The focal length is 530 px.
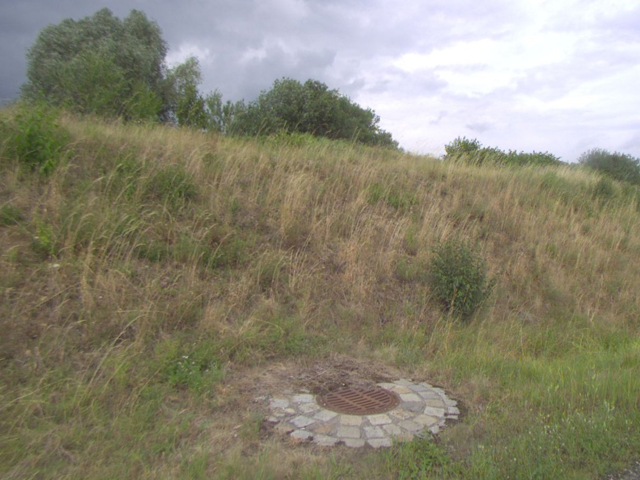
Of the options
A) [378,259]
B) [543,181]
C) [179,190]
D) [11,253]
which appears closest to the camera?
[11,253]

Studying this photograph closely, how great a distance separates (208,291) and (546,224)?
32.8 ft

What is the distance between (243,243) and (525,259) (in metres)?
6.14

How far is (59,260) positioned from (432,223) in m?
6.90

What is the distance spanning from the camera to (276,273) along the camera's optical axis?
7.07 metres

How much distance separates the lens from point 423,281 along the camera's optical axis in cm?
849

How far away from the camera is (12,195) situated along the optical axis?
6.65 meters

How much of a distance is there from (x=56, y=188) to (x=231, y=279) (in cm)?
236

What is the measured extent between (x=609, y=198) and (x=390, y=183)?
12.6m

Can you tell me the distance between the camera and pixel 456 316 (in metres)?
7.85

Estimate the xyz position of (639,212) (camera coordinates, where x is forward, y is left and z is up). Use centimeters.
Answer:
(1911, -1236, 101)

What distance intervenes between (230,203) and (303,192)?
1588mm

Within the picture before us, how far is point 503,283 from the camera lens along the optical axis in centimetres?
952

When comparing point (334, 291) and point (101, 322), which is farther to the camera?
point (334, 291)

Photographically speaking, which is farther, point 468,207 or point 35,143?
point 468,207

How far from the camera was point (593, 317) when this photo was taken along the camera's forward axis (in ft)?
29.6

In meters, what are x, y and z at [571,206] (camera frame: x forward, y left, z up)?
(16.23, -8.17, 1.05)

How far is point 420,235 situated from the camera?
9.66 metres

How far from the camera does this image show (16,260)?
19.1 feet

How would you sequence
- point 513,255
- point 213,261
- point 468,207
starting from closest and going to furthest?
point 213,261, point 513,255, point 468,207

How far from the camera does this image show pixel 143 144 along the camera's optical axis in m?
8.77

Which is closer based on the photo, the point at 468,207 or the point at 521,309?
the point at 521,309

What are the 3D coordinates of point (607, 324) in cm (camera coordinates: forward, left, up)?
(896, -517, -146)
